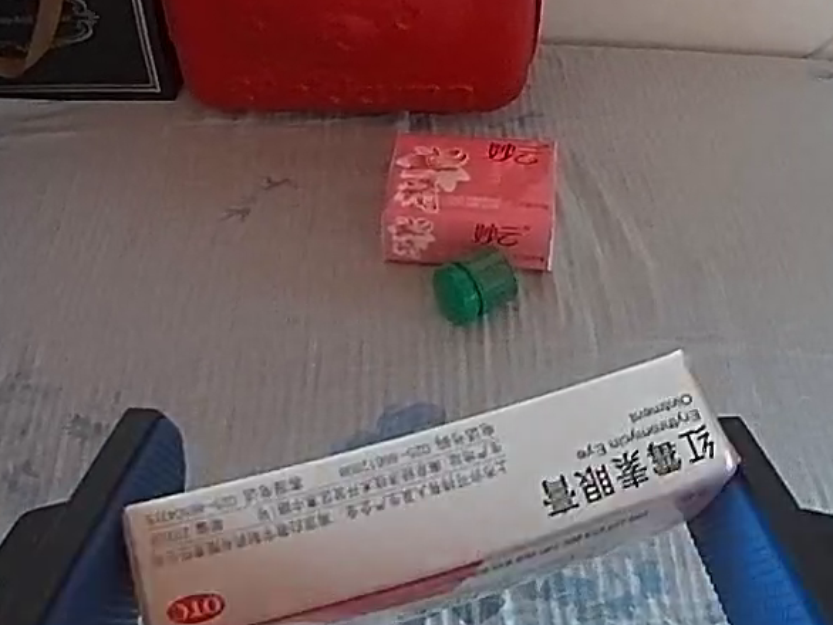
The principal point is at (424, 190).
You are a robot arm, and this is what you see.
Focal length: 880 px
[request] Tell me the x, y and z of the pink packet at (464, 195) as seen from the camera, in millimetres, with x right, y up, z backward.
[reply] (24, 2, -587)
